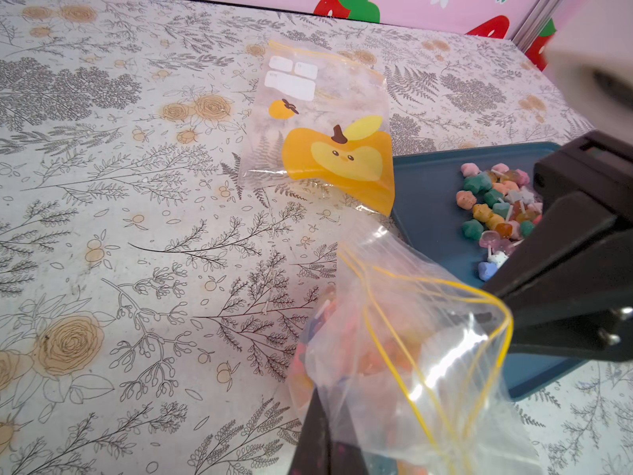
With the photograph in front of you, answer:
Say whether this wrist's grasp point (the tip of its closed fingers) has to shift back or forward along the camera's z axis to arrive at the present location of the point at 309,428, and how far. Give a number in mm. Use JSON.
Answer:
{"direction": "back", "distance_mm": 21}

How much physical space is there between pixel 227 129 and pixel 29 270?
0.210 metres

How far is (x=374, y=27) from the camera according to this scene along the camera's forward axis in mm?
529

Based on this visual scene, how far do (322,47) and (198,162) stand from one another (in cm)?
30.2

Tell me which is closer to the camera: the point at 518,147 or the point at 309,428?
the point at 309,428

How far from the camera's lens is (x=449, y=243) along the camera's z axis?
0.289 metres

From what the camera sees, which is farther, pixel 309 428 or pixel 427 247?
pixel 427 247

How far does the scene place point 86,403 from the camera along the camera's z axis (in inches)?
7.02

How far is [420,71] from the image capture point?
0.478 metres

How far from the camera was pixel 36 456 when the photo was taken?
0.163m

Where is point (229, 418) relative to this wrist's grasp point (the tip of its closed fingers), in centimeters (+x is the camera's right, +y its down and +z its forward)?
(-6.6, 6.6, 9.3)

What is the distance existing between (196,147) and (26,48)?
0.224m

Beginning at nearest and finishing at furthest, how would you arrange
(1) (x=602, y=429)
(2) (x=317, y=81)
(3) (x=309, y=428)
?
(3) (x=309, y=428) → (1) (x=602, y=429) → (2) (x=317, y=81)

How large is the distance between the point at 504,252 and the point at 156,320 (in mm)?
341

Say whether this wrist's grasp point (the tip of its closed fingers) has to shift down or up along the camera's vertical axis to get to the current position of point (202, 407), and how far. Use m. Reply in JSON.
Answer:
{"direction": "down", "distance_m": 0.058}

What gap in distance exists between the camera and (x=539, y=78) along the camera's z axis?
57.2 centimetres

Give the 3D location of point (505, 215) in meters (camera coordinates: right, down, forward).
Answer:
(0.225, -0.024, 0.305)

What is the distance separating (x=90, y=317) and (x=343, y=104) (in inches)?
14.16

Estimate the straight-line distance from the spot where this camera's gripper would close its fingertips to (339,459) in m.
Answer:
0.032

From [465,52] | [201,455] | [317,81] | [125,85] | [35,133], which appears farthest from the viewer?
[465,52]

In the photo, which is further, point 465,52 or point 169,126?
point 465,52

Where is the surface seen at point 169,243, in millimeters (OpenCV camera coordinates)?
(-128, 5, 241)

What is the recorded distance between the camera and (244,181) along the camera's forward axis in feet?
0.942

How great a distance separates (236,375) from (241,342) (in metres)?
0.022

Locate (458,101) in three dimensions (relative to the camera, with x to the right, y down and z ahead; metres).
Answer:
(0.246, -0.219, 0.454)

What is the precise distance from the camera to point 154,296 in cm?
21.7

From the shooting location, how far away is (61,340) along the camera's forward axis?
193 millimetres
